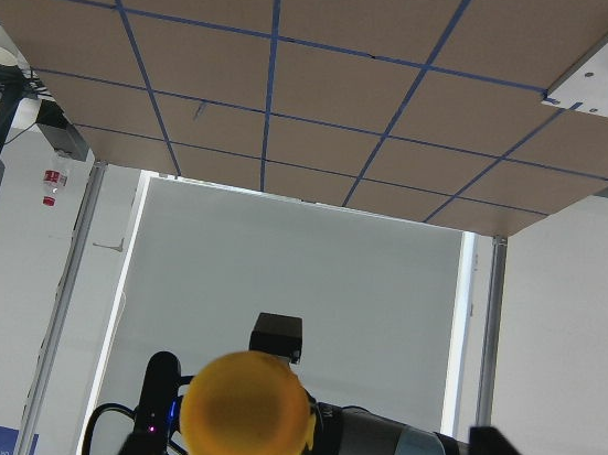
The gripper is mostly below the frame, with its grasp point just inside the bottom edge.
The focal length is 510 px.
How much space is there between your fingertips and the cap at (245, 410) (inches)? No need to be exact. 1 inch
